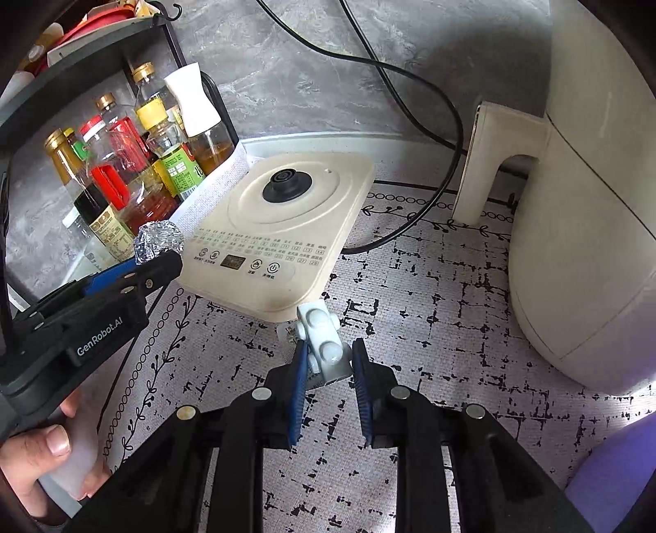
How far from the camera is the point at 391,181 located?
0.929 ft

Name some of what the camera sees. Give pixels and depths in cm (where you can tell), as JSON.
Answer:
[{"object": "white air fryer", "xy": [586, 226]}, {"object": "black cable", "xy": [405, 109]}, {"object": "white pill blister pack", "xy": [324, 340], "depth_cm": 12.2}]

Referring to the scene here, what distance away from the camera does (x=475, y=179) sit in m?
0.16

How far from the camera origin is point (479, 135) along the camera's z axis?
0.416ft

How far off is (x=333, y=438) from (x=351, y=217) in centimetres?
18.0

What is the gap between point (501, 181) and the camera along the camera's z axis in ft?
0.73

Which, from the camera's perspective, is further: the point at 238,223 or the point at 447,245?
the point at 238,223

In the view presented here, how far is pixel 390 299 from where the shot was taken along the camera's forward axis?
19.3cm

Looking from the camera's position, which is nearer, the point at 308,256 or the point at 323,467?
the point at 323,467

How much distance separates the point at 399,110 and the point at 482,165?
0.14m

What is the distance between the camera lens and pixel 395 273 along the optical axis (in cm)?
20.8

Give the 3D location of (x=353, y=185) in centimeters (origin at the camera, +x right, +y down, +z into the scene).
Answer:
(2.6, -9.8, 24.4)

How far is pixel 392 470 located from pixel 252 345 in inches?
5.60

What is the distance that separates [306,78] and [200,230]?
220 mm

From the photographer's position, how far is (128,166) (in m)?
0.25

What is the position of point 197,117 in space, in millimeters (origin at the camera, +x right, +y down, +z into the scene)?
(-170, -213, 245)

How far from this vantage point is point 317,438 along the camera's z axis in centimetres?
14.4

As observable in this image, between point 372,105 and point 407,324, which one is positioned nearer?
point 407,324
